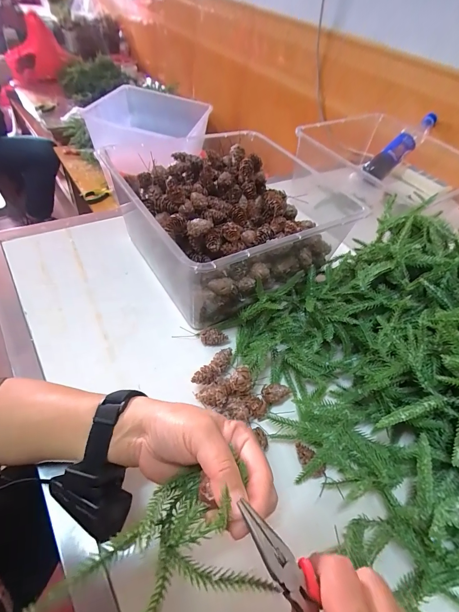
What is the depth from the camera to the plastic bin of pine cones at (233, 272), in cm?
47.9
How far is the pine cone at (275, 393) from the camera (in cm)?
36.7
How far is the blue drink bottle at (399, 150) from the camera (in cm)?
80.6
